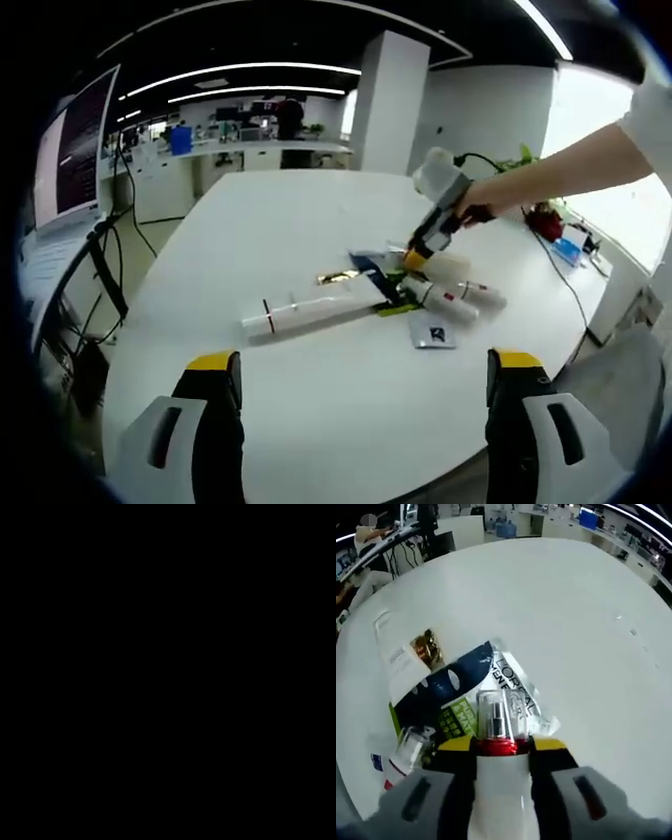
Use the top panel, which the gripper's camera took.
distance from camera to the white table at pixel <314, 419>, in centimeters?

approx. 16 centimeters

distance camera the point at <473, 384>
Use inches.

approx. 8 inches

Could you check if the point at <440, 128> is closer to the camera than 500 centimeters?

yes

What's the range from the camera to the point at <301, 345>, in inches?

approx. 9 inches

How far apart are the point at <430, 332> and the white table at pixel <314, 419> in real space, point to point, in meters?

approx. 0.18 meters

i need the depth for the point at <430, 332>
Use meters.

approx. 0.27 meters

